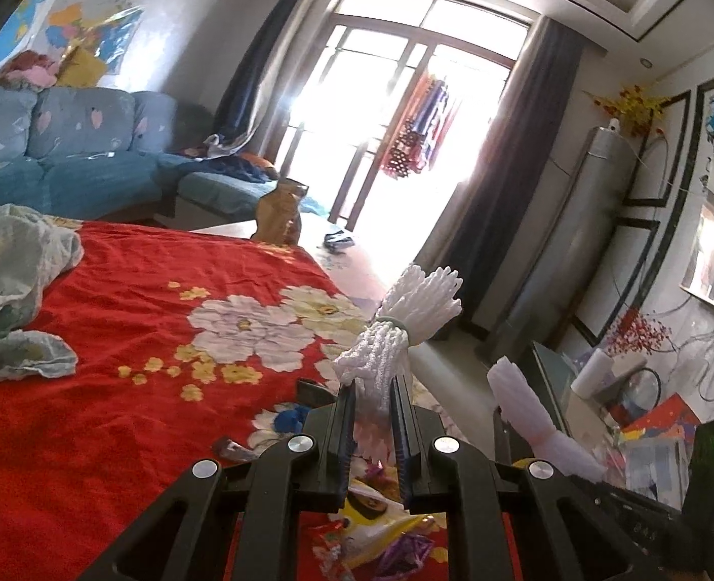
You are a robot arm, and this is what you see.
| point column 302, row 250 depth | 0.71m |
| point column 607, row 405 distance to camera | 0.87m |
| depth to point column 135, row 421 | 0.20m |
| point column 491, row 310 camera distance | 2.12m |
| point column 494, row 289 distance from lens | 2.09m |
